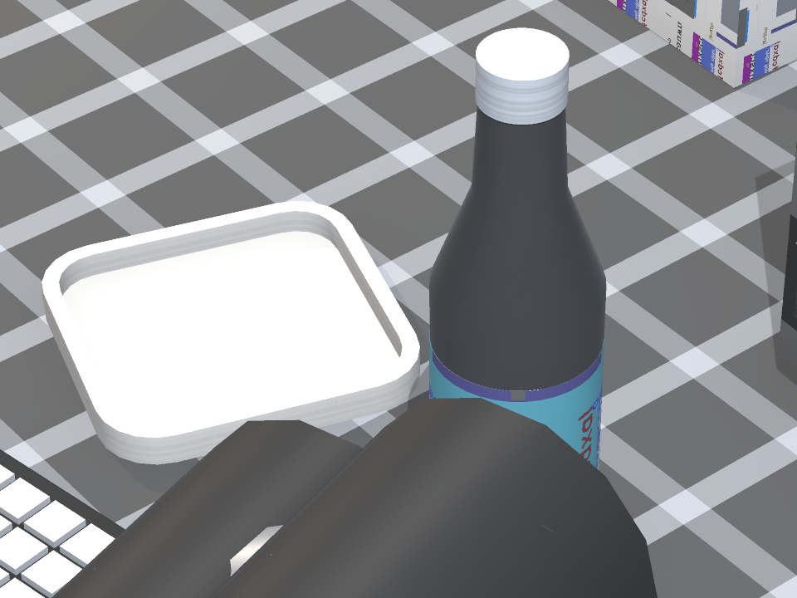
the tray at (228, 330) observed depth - 126 centimeters
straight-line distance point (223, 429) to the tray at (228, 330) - 7 centimeters
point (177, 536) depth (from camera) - 82 centimeters
